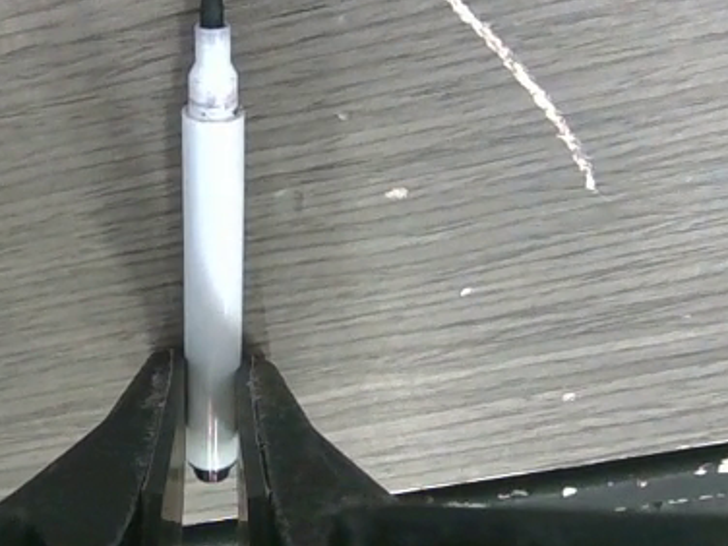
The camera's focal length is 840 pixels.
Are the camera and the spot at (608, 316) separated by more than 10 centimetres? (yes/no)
yes
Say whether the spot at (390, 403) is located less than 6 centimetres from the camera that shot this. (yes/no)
no
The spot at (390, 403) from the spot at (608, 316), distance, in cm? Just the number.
4.1
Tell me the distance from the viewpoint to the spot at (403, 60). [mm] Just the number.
123
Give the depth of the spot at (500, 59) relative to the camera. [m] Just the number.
0.125
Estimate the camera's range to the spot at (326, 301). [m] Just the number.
0.143
